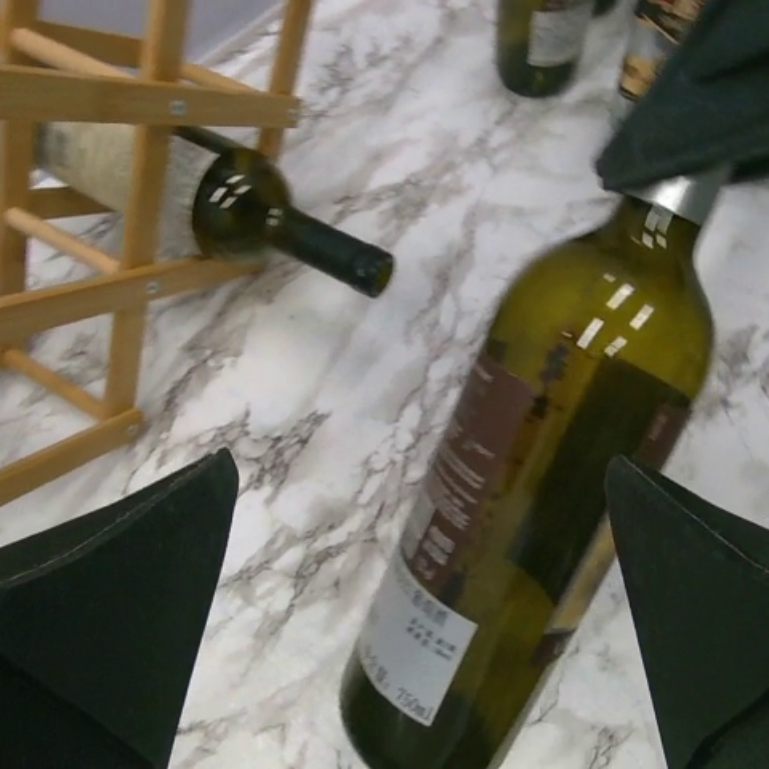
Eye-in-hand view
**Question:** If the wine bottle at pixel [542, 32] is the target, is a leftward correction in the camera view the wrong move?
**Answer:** yes

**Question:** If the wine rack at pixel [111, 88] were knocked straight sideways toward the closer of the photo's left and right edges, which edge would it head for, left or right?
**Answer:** left

